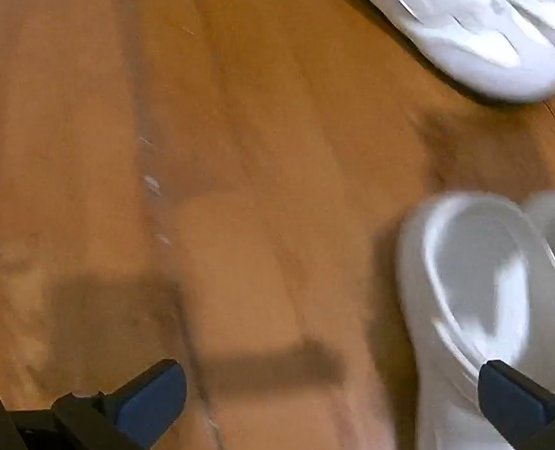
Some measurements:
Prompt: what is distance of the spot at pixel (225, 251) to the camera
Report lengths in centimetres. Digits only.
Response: 32.2

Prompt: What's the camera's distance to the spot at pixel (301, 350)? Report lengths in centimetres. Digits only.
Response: 29.1

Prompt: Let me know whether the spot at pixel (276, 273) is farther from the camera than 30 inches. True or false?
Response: False

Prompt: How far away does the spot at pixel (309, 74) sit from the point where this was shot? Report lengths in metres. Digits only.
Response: 0.387

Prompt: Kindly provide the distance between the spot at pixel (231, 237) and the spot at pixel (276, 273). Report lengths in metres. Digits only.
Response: 0.041

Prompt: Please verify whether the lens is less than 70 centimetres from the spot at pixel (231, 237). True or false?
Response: True

